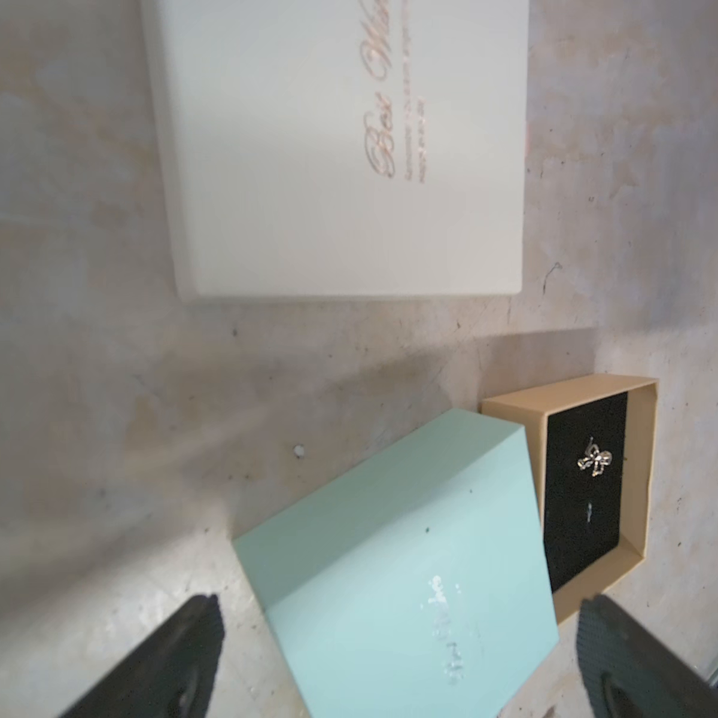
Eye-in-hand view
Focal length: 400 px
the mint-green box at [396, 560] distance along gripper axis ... 1.3 cm
